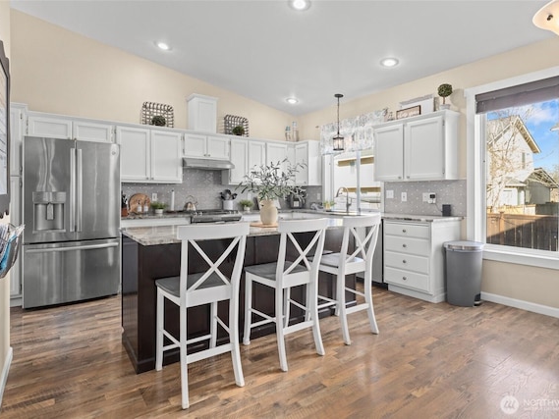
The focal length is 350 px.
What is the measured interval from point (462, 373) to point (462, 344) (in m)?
0.50

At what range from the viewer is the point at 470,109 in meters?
4.04

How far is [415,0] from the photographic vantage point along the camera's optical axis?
9.91 feet

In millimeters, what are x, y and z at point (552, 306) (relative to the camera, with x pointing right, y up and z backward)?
(2644, -942, -3432)

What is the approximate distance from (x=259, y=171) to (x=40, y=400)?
13.8ft

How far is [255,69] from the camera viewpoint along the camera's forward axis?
15.8 feet

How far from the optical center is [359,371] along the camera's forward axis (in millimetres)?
2338

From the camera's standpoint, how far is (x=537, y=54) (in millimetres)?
3483

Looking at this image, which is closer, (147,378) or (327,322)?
(147,378)

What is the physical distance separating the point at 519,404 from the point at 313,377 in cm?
115

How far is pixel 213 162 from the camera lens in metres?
5.17

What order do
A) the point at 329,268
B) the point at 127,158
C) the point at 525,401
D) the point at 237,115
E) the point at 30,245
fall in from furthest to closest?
the point at 237,115, the point at 127,158, the point at 30,245, the point at 329,268, the point at 525,401

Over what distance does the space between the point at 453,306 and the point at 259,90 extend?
4055mm

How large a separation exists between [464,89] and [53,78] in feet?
16.2

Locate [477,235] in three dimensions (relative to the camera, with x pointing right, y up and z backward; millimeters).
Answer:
(2290, -295, -4082)

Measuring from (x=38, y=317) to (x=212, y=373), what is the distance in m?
2.22

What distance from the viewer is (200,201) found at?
18.0 feet

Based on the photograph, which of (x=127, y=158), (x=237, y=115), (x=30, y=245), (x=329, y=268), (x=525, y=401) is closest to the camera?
(x=525, y=401)

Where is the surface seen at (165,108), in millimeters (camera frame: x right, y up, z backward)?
(-1676, 1486, -5143)

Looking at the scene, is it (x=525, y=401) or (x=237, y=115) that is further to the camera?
(x=237, y=115)

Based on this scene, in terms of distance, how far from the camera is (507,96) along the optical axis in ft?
12.3

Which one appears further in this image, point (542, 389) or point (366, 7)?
point (366, 7)

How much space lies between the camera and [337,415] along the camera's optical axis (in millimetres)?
1873
